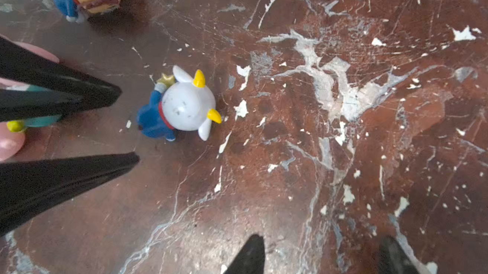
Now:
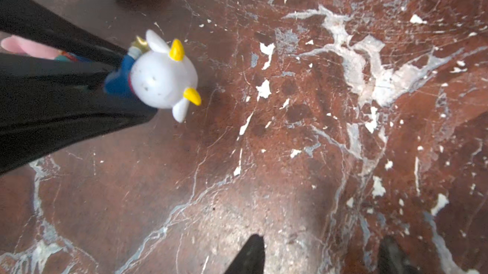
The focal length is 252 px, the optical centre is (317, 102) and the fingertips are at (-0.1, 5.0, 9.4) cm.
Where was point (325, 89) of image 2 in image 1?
[298, 107]
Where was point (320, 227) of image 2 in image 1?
[297, 235]
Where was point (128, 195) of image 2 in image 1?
[108, 218]
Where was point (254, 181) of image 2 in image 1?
[234, 196]
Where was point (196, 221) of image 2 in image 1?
[178, 238]
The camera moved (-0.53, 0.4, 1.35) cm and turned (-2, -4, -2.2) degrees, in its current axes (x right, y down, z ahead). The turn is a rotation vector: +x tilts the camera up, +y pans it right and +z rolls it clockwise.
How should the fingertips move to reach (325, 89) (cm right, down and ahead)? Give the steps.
Same point in image 1: (298, 107)
Lens distortion: small
With the camera's turn undone = (298, 107) rotated by (2, 4, 2.2) degrees = (316, 98)
Disparity in x = 316 - 325 = -9 px, too small to triangulate
Estimated depth ≈ 14.3 cm
Right of the camera = (x - centre x) · depth / focal length = (325 - 317) · 14.3 / 252 = 0.5 cm
Down from the camera = (y - centre y) · depth / focal length = (89 - 102) · 14.3 / 252 = -0.7 cm
Offset = (right, down, depth) - fingertips = (0.5, -0.7, 14.3) - (-0.1, 5.0, 9.4) = (0.6, -5.7, 4.9) cm
Would closing now pinch that exact spot? no
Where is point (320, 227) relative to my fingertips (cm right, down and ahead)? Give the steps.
Same point in image 1: (297, 235)
Lens distortion: small, but non-square pixels can throw off triangulation
Estimated depth ≈ 12.7 cm
Right of the camera ≈ 0.1 cm
Down from the camera ≈ 5.9 cm
Offset = (right, down, depth) - fingertips = (0.1, 5.9, 12.7) - (-0.1, 5.0, 9.4) = (0.2, 0.9, 3.3) cm
Would closing now pinch that exact spot? no
